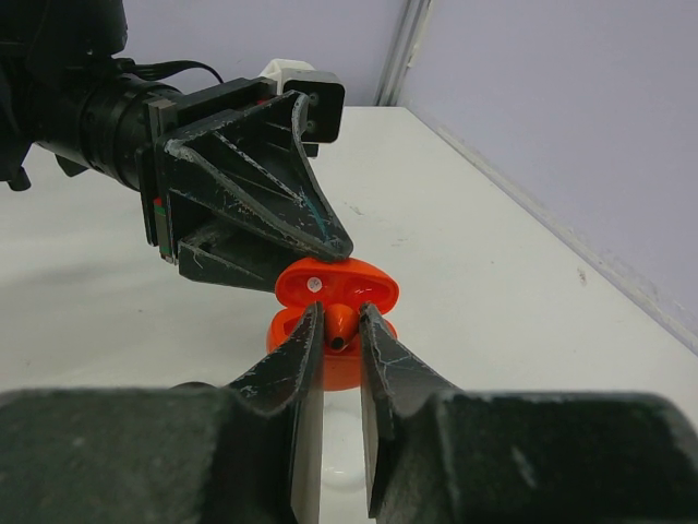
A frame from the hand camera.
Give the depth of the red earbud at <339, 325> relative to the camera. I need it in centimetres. 14.3cm
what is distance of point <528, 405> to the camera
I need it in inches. 1.3in
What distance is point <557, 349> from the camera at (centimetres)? 42.0cm
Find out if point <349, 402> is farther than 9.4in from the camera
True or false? true
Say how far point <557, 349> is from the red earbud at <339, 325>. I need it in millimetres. 354mm
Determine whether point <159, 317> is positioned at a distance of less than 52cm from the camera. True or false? true
